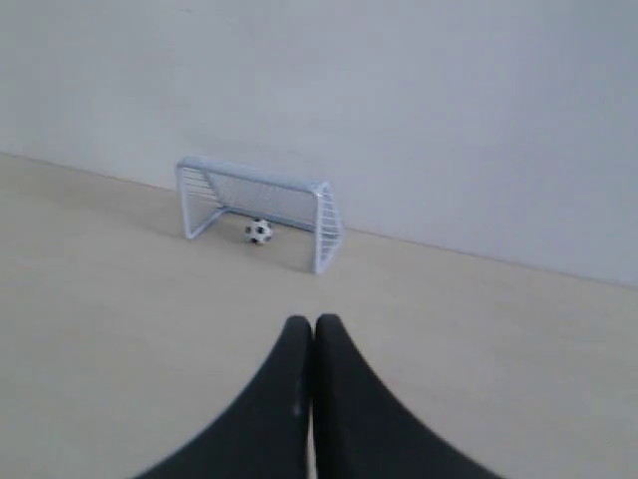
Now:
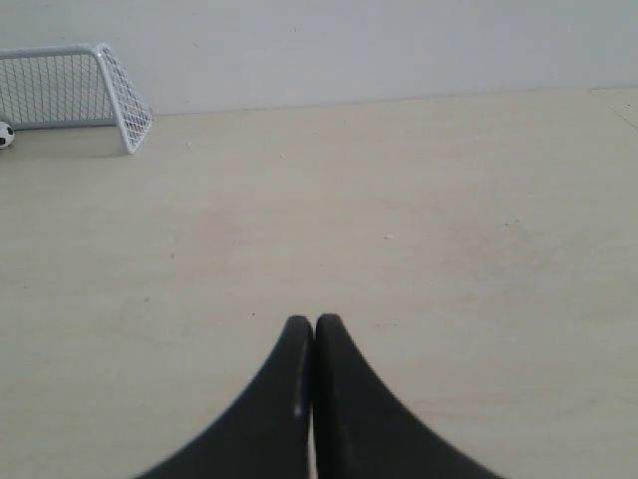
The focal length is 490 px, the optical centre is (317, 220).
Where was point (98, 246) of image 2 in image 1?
hidden
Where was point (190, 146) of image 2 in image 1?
[373, 284]
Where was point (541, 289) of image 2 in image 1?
out of view
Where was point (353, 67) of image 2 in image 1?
[559, 244]
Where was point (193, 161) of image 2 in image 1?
[373, 306]
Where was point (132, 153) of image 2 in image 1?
[318, 273]
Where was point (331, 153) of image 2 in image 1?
[514, 343]
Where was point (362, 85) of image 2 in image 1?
[564, 262]
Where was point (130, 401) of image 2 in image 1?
out of view
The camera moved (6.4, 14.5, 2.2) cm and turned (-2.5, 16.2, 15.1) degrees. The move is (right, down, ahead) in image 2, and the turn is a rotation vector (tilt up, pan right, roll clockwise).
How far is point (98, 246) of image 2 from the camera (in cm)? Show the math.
Match in image 1: hidden, so can't triangulate
Depth: about 44.0 cm
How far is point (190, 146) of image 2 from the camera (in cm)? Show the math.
Match in image 1: (373, 284)
Lens distortion: small
Without the rotation = (373, 284) rotated by (2.5, -16.2, -15.1) degrees = (247, 264)
Parallax in y = 264 - 146 = 118 px
Pixels from centre = 264 - 220 = 44 px
Depth = (focal length * move down - pixels from centre * move ahead) / parallax = (490 * 14.5 - 44 * 2.2) / 118 = (7105 - 96.8) / 118 = 7008.2 / 118 = 59.4 cm
